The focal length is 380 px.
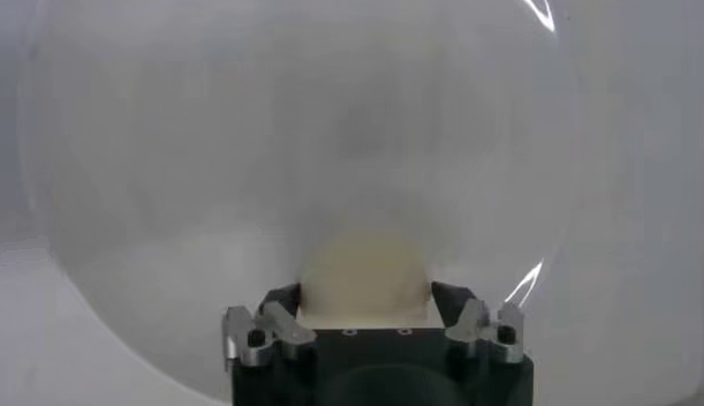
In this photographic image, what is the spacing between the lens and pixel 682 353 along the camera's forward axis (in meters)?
0.333

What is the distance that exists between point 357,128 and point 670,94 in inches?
10.45

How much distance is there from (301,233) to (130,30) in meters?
0.136

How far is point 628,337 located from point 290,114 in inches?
12.78

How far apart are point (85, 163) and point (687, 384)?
0.496 metres

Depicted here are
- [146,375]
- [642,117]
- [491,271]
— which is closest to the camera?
[146,375]

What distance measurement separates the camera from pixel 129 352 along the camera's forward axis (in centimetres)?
20.5

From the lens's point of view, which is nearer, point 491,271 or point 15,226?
point 15,226

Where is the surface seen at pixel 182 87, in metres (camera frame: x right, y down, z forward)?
(-0.089, -0.061, 0.198)

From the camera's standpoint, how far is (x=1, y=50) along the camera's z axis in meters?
0.180

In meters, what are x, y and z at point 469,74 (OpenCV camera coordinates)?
(0.075, -0.081, 0.241)

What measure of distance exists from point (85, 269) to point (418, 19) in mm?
233

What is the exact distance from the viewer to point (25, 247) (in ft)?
0.620

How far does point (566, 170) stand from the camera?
0.265 m

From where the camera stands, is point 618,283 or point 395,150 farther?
point 618,283

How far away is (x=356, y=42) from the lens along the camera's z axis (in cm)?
22.3

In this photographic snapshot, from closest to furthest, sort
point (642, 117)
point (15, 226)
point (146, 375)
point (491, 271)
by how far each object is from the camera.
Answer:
1. point (15, 226)
2. point (146, 375)
3. point (491, 271)
4. point (642, 117)

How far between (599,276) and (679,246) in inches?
3.49

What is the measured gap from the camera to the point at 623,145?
0.293m

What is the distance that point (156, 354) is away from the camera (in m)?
0.208

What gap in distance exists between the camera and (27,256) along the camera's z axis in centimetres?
18.9

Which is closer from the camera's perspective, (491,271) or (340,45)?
(340,45)

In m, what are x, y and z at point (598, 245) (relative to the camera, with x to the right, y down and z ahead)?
(0.192, 0.033, 0.294)
